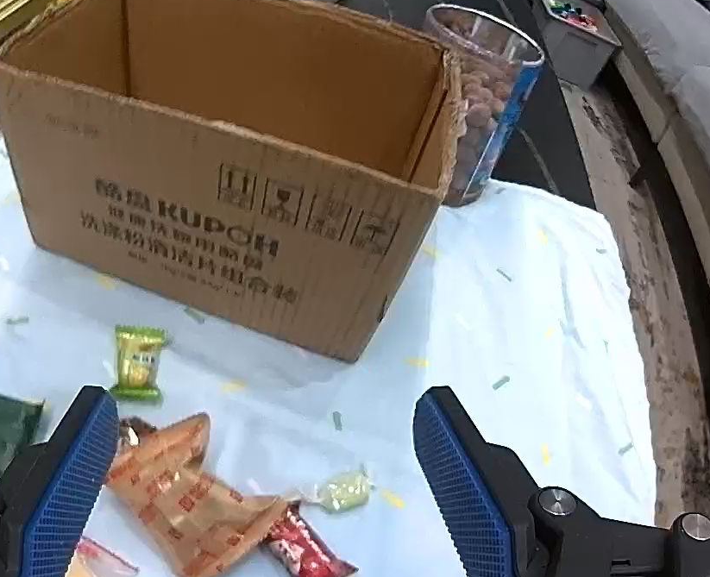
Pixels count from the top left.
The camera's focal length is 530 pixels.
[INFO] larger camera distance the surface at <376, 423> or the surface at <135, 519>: surface at <376, 423>
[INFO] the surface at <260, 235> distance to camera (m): 0.25
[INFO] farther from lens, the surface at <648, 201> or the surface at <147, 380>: surface at <648, 201>
